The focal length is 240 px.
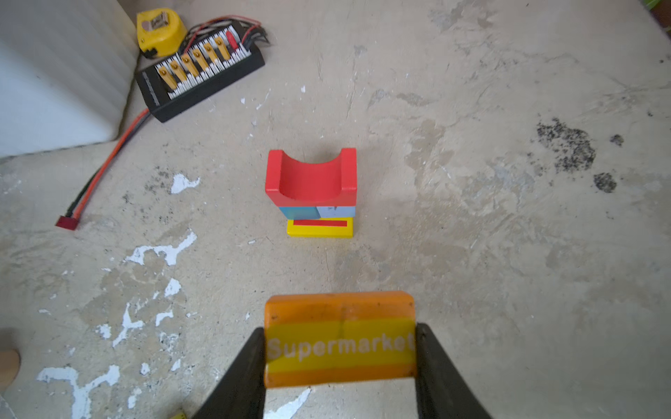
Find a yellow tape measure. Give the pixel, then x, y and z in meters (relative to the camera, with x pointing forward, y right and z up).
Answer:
[159, 31], at (0.294, -0.219, 0.207)

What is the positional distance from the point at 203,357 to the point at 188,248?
0.090 meters

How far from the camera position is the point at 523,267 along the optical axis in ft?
0.647

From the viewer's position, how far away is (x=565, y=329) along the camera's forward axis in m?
0.181

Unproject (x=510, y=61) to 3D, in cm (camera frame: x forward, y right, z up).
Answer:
(26.7, 19.9, 15.6)

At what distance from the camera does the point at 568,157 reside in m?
0.225

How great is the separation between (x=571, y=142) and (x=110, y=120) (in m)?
0.476

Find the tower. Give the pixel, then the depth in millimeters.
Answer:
(312, 192), 165 millimeters

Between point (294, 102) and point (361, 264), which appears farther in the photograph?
point (294, 102)

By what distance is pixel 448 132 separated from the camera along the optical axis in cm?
24.3

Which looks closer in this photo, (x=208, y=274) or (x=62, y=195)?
(x=208, y=274)

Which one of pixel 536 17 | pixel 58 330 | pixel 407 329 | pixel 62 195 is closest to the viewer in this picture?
pixel 407 329

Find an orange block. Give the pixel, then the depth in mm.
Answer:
(339, 308), 93 mm

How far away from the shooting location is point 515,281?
19.4 cm

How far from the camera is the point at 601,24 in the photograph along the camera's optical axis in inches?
10.84

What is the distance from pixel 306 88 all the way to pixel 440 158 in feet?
0.549

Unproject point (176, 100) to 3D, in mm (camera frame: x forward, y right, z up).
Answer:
(264, -178, 113)

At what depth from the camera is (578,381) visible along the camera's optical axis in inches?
6.70

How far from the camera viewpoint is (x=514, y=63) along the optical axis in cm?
26.6

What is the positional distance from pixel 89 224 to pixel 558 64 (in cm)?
52.5
